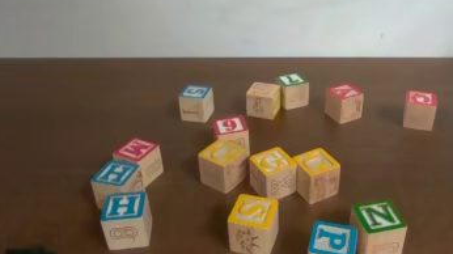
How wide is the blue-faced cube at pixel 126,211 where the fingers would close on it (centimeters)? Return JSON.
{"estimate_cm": 3.4}
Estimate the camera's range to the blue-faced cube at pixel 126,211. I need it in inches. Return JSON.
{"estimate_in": 12.1}
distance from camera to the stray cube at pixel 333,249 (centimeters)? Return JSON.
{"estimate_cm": 27.7}
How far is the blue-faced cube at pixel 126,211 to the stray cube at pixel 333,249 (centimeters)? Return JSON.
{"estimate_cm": 14.9}
